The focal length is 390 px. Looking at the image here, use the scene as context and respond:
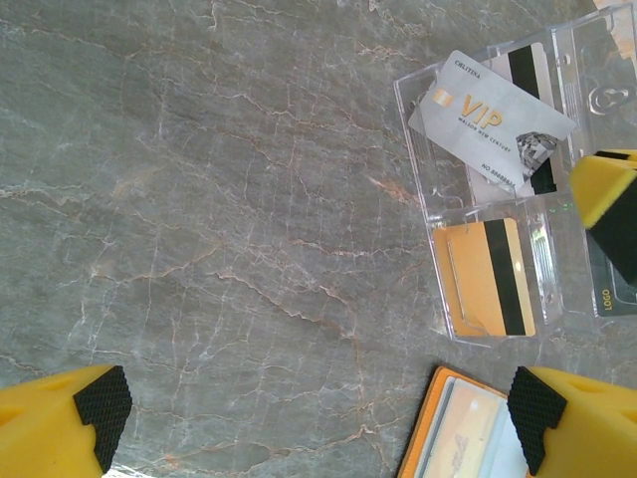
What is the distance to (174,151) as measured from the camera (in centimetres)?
19.9

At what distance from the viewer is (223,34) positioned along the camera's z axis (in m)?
0.209

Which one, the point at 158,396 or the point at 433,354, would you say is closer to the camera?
the point at 158,396

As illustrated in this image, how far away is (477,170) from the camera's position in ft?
0.857

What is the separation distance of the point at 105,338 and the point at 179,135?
0.347 feet

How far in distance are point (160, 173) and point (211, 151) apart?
0.029 m

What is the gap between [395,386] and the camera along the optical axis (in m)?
0.275

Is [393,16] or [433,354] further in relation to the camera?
[433,354]

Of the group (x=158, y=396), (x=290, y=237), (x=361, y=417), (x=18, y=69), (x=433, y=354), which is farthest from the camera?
(x=433, y=354)

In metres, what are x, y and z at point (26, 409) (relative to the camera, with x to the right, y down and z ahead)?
(-0.051, 0.030, 0.068)

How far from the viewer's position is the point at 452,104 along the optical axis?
25.1 cm

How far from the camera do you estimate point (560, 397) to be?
0.075 metres

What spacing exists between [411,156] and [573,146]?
100 millimetres

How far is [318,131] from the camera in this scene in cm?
24.0

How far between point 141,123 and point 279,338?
137mm

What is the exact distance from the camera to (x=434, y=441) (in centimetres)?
28.2

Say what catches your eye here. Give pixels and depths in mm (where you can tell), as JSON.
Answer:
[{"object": "white VIP credit card", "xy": [493, 118], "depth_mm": 244}, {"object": "clear plastic case", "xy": [587, 60]}]

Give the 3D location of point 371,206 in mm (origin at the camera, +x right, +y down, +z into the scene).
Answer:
(39, -22, 261)
